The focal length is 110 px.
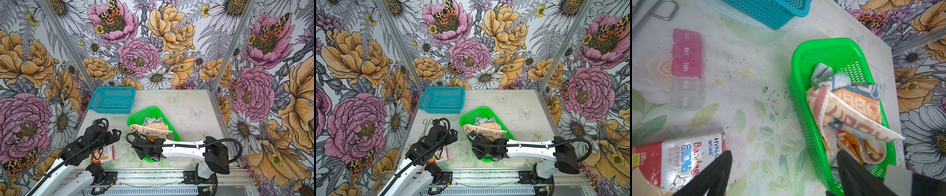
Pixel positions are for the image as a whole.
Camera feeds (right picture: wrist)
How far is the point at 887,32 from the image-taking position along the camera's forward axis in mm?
635

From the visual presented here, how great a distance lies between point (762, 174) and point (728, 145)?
0.322ft

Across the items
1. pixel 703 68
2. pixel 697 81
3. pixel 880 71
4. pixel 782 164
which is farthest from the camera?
pixel 880 71

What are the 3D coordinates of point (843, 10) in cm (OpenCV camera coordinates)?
(27.5, -37.0, 51.6)

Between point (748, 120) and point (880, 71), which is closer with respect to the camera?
point (748, 120)

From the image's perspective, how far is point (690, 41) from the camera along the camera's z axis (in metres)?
0.21

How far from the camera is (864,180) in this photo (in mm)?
65

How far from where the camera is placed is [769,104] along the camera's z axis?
0.915ft

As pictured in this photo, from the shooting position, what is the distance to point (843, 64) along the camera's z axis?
35.1 centimetres

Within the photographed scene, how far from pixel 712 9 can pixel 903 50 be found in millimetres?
1015

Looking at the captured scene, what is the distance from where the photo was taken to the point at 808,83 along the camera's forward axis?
0.33 m

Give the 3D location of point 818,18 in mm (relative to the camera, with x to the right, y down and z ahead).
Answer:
(129, -274, 424)

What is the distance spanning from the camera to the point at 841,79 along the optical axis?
0.25 m

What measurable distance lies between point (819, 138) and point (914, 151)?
726 millimetres

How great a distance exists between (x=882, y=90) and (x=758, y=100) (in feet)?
2.04

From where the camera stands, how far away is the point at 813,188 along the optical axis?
0.964 ft

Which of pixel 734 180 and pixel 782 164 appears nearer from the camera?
pixel 734 180
